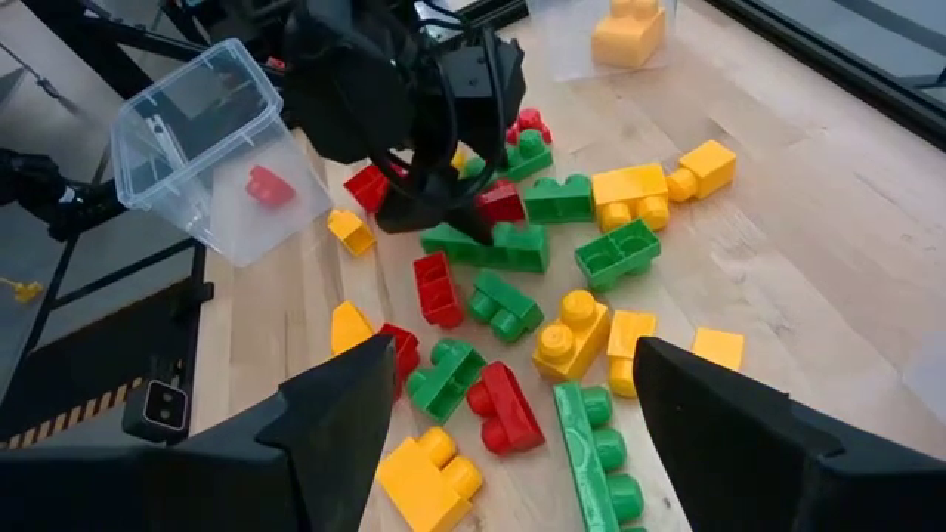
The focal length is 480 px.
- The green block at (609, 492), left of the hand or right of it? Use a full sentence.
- To bring the tool in line with the green block at (609, 492), nudge it right.
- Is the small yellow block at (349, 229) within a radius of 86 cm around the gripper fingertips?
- Yes
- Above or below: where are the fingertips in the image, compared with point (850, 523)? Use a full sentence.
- In the image, the fingertips are above point (850, 523).
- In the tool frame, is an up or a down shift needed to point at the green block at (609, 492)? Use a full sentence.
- For pointing at the green block at (609, 492), the required vertical shift in the tool frame is down.
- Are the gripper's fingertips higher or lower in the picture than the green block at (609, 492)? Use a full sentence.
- In the picture, the gripper's fingertips appear higher than the green block at (609, 492).
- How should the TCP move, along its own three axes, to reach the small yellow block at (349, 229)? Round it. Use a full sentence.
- In the gripper's frame, the offset from the fingertips to the small yellow block at (349, 229) is 15 cm left, 9 cm down and 40 cm forward.
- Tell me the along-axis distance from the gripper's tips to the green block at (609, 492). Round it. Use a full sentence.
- For the fingertips to be even with the green block at (609, 492), the arm must advance 14 cm.
